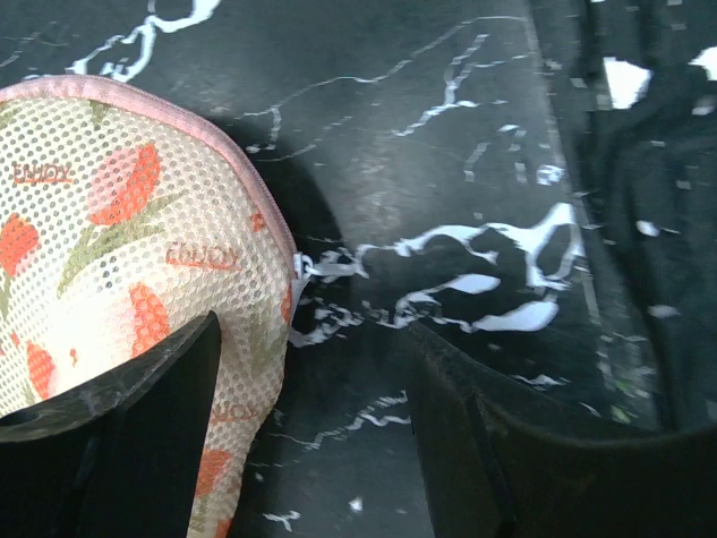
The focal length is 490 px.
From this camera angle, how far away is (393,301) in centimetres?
18.0

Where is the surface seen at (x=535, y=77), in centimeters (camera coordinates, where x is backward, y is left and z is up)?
(-16.0, -5.6, 6.1)

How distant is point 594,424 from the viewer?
76mm

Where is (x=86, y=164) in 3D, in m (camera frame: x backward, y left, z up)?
(-0.144, 0.084, 0.032)

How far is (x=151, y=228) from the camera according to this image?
0.142 metres

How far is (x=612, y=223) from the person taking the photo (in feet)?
0.528

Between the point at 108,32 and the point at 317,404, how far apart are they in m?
0.179

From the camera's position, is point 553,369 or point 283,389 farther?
point 283,389

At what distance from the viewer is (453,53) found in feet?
0.544

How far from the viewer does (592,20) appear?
0.510 feet

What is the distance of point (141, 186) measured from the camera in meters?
0.143

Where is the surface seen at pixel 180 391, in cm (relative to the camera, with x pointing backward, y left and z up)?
(-10.7, 4.0, -2.8)

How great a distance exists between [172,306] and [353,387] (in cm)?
7.8

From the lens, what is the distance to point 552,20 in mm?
158

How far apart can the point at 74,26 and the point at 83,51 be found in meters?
0.012

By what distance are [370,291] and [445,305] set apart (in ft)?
0.089

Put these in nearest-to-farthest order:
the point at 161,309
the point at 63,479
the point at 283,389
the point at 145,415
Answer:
the point at 63,479 → the point at 145,415 → the point at 161,309 → the point at 283,389

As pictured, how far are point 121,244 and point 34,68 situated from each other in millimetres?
134

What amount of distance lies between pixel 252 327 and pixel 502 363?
86 mm

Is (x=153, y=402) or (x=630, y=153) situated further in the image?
(x=630, y=153)

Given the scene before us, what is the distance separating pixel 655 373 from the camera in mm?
162

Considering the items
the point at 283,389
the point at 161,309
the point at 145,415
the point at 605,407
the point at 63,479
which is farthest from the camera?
the point at 283,389
